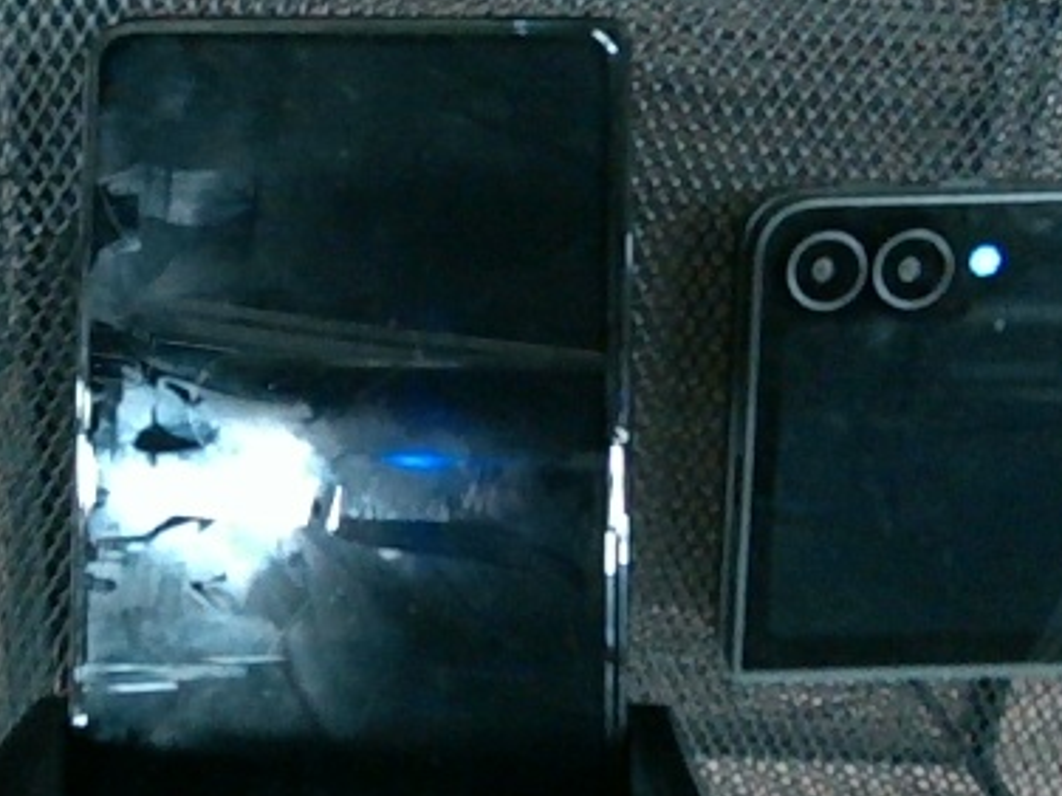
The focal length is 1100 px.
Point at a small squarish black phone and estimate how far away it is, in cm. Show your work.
Location: (970, 433)
Opposite edges: (960, 673), (987, 189)
Size in pixels = √((987 − 960)² + (673 − 189)²) = 485 px
Real size ≈ 8.1 cm
Depth = focal length × real size ÷ size in pixels = 1100 × 8.1 ÷ 485 = 18.4 cm
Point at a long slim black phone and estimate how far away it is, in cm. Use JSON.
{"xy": [345, 376], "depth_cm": 14.7}
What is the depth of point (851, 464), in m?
0.17
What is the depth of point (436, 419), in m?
0.15
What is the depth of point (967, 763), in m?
0.28
